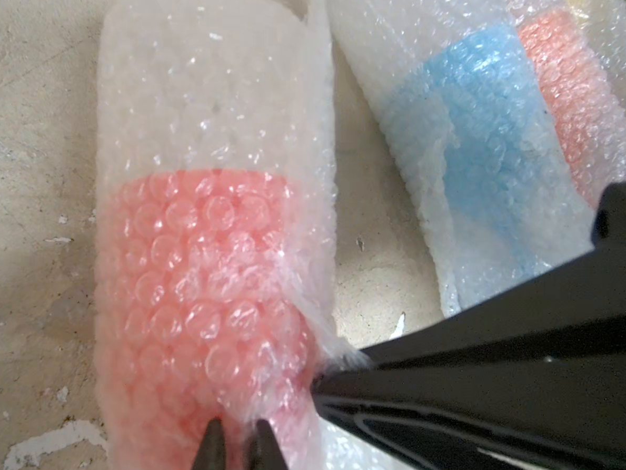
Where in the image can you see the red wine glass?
[199,268]

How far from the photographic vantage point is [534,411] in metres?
0.076

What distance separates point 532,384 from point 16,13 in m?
0.251

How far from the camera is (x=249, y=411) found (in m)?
0.087

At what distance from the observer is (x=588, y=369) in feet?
0.256

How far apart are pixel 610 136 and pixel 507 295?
10.82 inches

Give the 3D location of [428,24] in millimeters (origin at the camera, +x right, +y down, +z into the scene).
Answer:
(65, -116, 231)

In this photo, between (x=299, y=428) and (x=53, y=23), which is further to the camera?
(x=53, y=23)

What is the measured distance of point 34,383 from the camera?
12.5cm

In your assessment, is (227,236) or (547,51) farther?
(547,51)

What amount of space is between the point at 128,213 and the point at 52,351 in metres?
0.084

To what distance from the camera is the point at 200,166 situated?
10.4 cm

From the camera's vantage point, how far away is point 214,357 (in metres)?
0.088

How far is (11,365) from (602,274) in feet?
0.624

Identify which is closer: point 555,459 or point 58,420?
point 555,459

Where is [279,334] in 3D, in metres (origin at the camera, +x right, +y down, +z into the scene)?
(-0.010, 0.025, 0.097)

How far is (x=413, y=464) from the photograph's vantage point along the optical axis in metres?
0.105

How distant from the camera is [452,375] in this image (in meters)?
0.089
